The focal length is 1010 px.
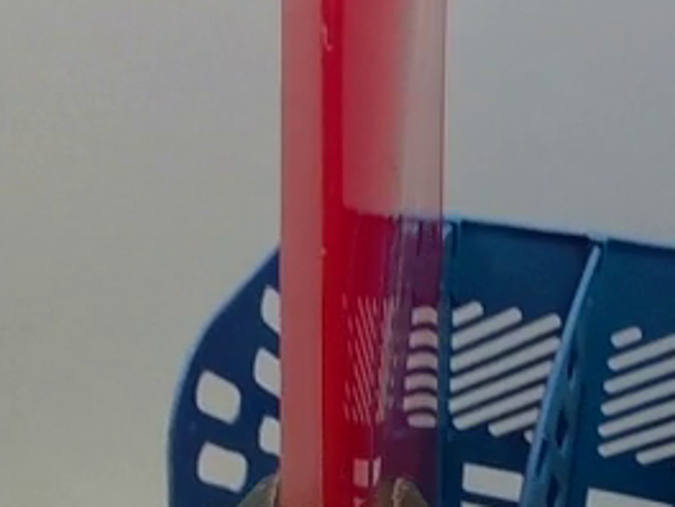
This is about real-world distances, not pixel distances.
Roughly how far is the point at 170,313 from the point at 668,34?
0.909 feet

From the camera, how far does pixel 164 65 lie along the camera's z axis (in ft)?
1.554

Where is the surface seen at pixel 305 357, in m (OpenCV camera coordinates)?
(-0.003, 0.011, 0.108)

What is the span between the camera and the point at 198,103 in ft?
1.576

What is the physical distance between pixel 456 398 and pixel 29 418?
0.283 metres

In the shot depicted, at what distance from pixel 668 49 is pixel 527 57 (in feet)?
0.207

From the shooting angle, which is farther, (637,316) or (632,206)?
(632,206)

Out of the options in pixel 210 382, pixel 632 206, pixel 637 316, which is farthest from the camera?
pixel 632 206

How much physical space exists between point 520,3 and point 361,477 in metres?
0.372

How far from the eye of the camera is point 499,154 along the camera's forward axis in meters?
0.484

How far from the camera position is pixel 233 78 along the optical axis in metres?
0.475

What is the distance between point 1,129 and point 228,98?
11.0 centimetres

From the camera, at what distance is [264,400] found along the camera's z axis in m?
0.312

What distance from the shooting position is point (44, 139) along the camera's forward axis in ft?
1.610

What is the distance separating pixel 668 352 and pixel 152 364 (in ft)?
0.955

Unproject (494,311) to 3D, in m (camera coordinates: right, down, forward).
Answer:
(0.058, 0.022, 0.368)

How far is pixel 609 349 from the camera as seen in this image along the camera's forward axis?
0.358 metres

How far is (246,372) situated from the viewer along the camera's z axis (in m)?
0.307

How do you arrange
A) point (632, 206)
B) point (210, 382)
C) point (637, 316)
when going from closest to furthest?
point (210, 382) → point (637, 316) → point (632, 206)

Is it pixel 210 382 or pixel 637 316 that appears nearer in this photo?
pixel 210 382

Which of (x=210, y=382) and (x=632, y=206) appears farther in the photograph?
(x=632, y=206)

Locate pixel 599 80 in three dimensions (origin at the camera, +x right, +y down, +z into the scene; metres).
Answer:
(0.120, -0.078, 0.466)

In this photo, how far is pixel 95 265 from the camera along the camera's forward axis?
1.700 ft
